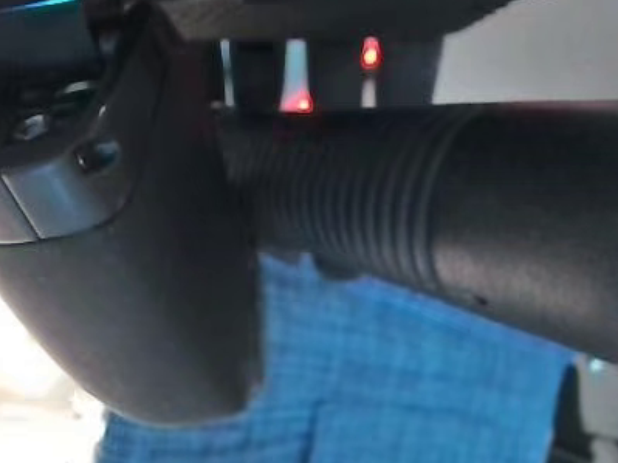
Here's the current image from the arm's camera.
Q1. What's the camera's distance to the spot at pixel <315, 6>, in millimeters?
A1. 63 mm

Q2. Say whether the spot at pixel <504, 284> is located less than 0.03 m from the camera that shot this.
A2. no

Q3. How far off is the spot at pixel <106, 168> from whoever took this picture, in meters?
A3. 0.054 m

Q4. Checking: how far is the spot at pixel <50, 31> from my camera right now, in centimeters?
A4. 5.0 cm

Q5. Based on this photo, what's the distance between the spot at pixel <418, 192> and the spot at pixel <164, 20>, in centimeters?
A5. 4.4 cm

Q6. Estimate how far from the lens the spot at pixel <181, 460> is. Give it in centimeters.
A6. 15.9 cm

